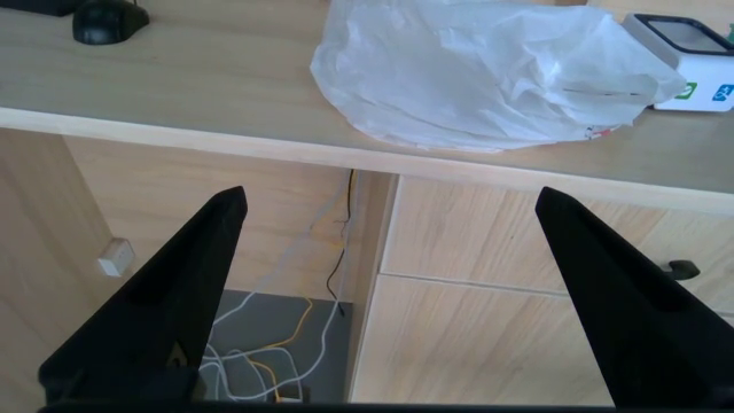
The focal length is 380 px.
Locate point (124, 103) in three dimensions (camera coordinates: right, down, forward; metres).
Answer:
(-0.183, -0.085, 0.283)

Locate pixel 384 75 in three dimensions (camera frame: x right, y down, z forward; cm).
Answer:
(1.5, -10.6, 28.3)

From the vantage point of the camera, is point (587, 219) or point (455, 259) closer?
point (587, 219)

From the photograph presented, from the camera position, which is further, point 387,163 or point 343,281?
point 343,281

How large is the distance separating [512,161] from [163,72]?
0.304 meters

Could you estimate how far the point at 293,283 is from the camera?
3.896 ft

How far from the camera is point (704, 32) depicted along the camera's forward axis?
1.341 ft

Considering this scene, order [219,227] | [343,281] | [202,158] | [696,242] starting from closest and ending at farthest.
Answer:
[219,227] → [696,242] → [202,158] → [343,281]

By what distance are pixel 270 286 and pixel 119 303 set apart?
1178 millimetres

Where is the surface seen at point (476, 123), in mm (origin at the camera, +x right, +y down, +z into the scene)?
(79, -65, 265)

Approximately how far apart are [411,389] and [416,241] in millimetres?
330

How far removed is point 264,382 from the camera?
1.043 meters

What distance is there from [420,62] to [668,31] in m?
0.333

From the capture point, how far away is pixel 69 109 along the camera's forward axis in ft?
0.885

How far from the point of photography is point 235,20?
1.469 ft

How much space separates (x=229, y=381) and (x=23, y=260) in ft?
1.852

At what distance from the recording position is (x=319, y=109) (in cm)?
31.0

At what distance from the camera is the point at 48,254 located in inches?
33.78

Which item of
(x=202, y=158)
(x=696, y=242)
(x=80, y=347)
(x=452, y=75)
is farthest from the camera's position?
(x=202, y=158)

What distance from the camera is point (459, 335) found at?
0.447 meters

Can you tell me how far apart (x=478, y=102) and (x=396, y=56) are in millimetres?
70

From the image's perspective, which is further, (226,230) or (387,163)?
(387,163)

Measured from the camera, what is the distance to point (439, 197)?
302 mm
